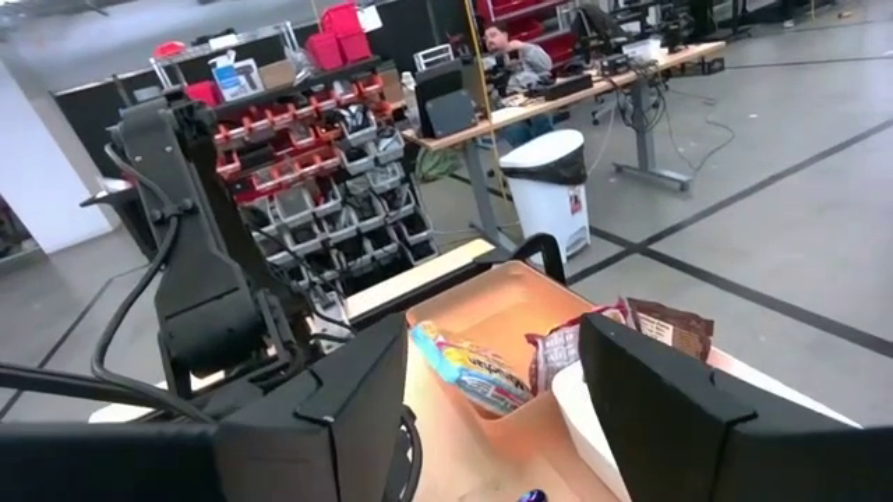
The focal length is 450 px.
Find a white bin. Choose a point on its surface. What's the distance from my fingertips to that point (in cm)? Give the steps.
Where the fingertips would meet: at (492, 330), depth ≈ 10.9 cm
White bin: at (537, 166), depth ≈ 211.5 cm
Forward = object depth - fingertip depth = 211.5 - 10.9 = 200.6 cm
Right of the fingertips ≈ 40.9 cm
Down from the fingertips ≈ -42.8 cm
Straight-line distance = √(forward² + right² + down²) = √(200.6² + 40.9² + (-42.8)²) = 209.2 cm
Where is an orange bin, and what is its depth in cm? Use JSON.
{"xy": [509, 304], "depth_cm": 67.6}
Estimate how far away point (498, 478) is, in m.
0.431
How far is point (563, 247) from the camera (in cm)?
235.7
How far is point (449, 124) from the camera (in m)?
2.279
